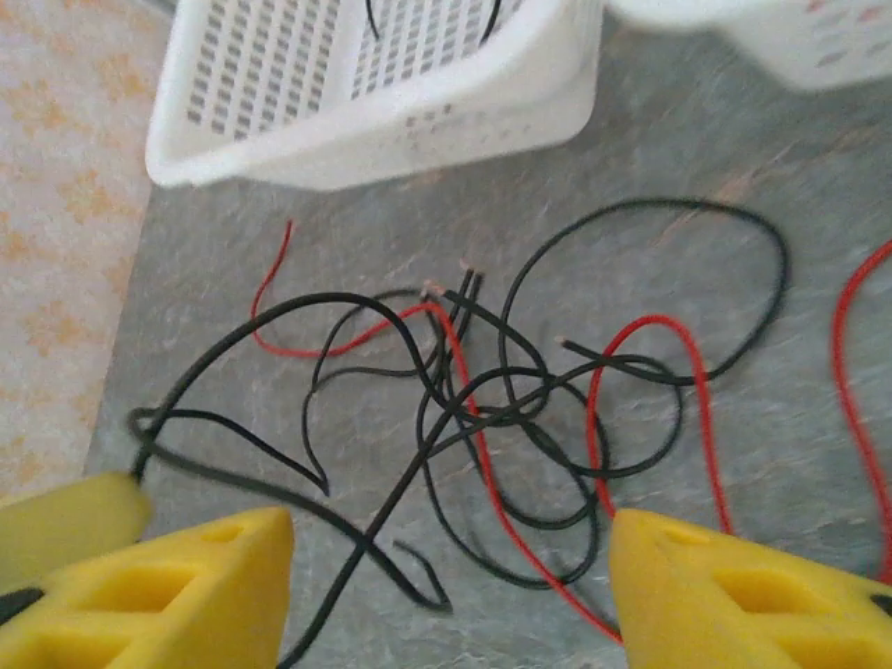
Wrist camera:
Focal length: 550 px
- What's the left-right, up-down, front-back correction to get the jaws on the white basket @ (280, 91)?
[1] 4.4 inches right, 2.3 inches down, 12.5 inches forward [2] 4.4 inches left, 2.3 inches down, 12.5 inches forward [3] 4.4 inches left, 2.3 inches up, 12.5 inches forward [4] 4.4 inches right, 2.3 inches up, 12.5 inches forward
- 3
